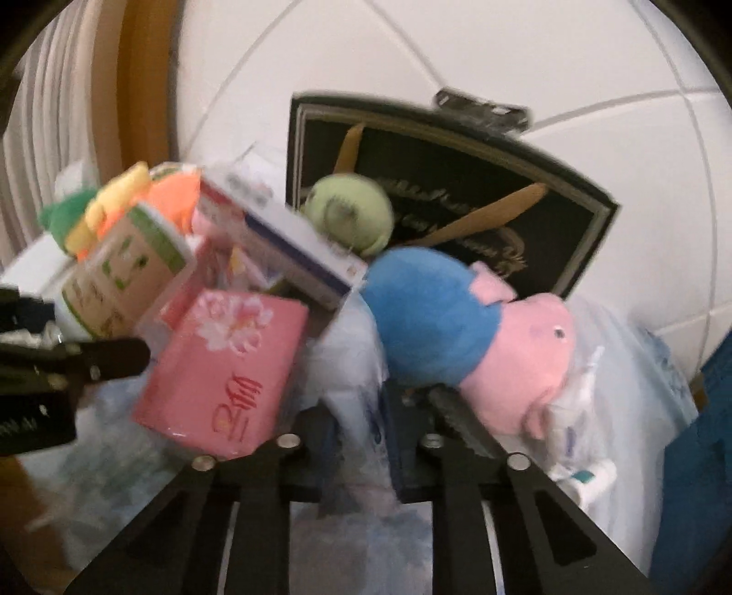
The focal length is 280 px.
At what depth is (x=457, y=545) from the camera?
0.040 m

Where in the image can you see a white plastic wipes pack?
(352, 348)

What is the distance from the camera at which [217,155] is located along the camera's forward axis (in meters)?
0.542

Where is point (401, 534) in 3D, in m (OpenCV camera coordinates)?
(0.026, 0.137, 0.133)

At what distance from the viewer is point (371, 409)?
104 mm

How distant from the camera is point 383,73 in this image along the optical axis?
318mm

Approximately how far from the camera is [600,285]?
0.349 meters

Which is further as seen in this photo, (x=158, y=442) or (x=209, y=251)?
(x=209, y=251)

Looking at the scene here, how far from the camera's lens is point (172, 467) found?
0.446 ft

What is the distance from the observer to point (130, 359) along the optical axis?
0.306 ft

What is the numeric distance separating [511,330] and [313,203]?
158mm

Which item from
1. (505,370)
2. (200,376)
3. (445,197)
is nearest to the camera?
(200,376)

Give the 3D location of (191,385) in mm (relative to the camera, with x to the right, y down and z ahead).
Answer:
(-92, 40, 132)

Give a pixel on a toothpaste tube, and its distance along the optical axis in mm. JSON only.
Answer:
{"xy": [581, 458], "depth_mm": 135}

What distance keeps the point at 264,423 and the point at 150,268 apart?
91 millimetres

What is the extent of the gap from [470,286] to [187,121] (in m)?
0.789

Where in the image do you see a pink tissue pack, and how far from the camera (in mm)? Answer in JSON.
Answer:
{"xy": [224, 366], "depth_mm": 143}

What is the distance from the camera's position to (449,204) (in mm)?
192

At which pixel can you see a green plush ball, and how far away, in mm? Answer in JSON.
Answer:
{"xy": [352, 215], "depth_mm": 176}

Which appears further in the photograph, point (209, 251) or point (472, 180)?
point (209, 251)

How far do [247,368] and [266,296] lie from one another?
0.186 ft
